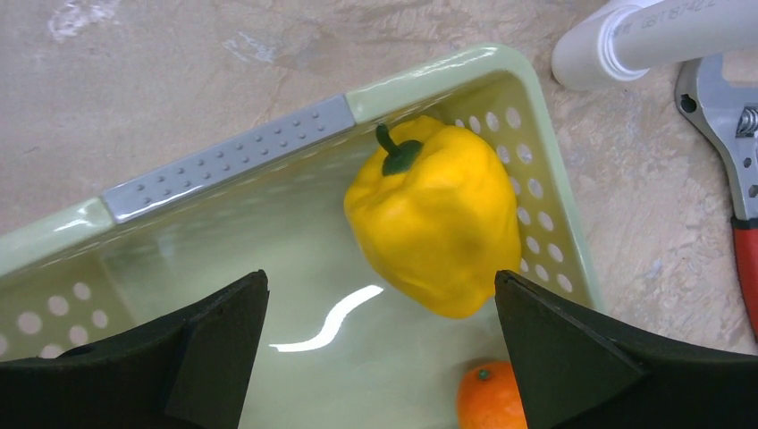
Operator: The yellow pepper located at <430, 197>: nearer than 0.09 m to the end effector's fingertips?
Robot: Yep
